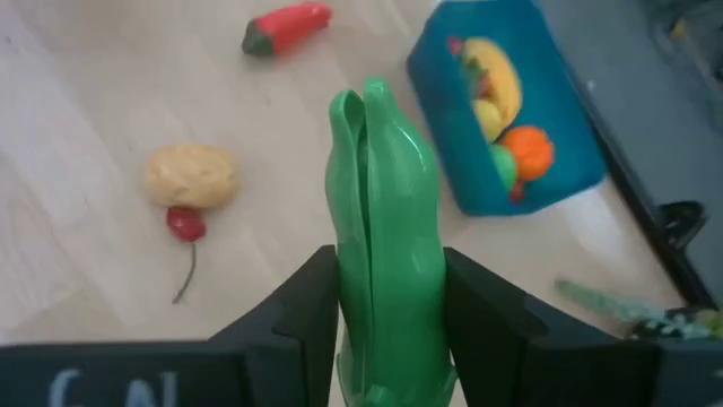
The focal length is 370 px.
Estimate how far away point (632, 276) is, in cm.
40.6
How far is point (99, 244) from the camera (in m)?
0.23
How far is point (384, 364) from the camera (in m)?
0.09
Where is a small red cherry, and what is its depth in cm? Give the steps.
Position in the image: (184, 221)
Edge pixels: (167, 224), (203, 224)
Apparent size = 203 − 167 = 36 px
True size ≈ 2.2 cm
Distance = focal length × true size ÷ apparent size = 370 × 2.2 ÷ 36 = 22.6 cm
